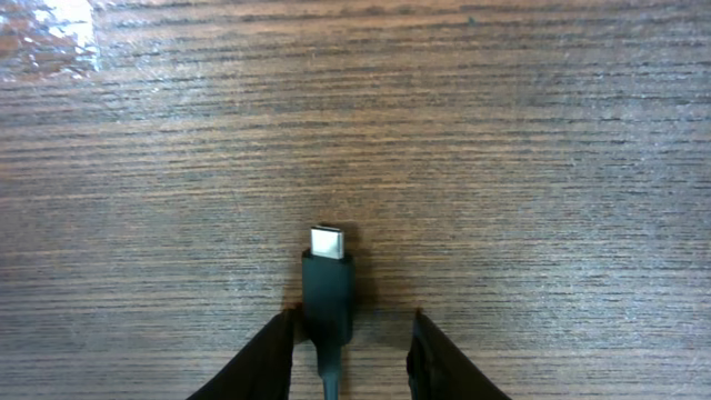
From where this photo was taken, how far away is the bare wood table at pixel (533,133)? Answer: 3.0 inches
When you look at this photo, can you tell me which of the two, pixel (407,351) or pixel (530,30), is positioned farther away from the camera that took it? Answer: pixel (407,351)
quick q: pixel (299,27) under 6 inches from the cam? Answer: yes
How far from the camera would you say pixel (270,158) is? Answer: 3.2 inches
